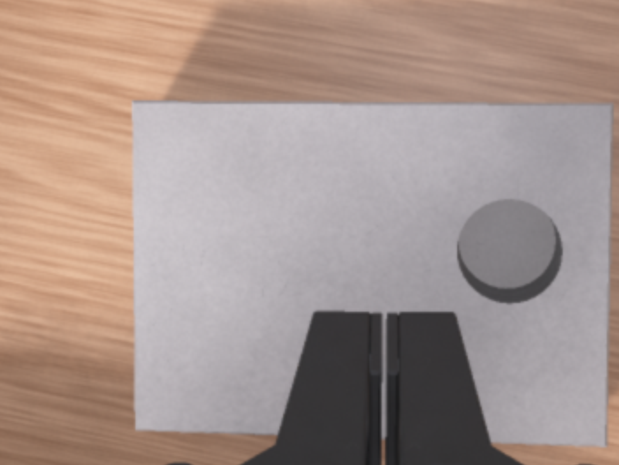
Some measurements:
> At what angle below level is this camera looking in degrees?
77 degrees.
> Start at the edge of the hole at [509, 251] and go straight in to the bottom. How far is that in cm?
1.5 centimetres.
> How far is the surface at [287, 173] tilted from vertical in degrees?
90 degrees.
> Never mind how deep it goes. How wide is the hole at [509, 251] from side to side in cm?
2.0 centimetres.
